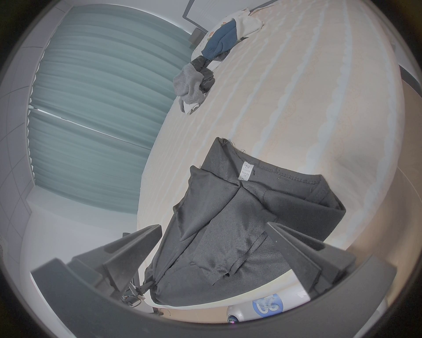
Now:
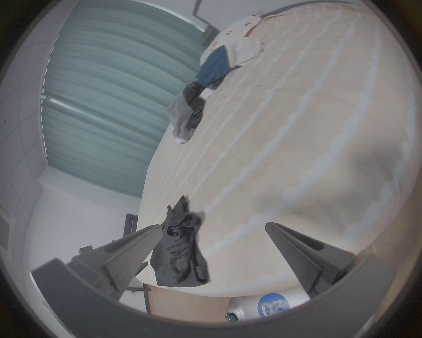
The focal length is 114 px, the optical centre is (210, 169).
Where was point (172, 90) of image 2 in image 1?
[164, 92]
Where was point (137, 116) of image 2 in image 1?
[129, 121]
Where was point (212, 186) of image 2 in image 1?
[268, 94]
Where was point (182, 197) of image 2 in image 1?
[218, 136]
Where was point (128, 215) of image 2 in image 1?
[124, 234]
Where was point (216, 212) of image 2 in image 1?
[294, 104]
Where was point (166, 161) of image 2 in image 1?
[171, 144]
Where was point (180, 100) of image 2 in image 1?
[190, 67]
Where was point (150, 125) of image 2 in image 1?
[142, 130]
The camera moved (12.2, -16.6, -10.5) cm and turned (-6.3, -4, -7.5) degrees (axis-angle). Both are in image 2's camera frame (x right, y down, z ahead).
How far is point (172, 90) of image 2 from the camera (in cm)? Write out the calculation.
Match in image 1: (164, 92)
Lens distortion: too large to triangulate
Depth by eye ≈ 126.3 cm
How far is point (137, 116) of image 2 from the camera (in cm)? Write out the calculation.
Match in image 1: (129, 121)
Lens distortion: too large to triangulate
Depth by eye ≈ 134.6 cm
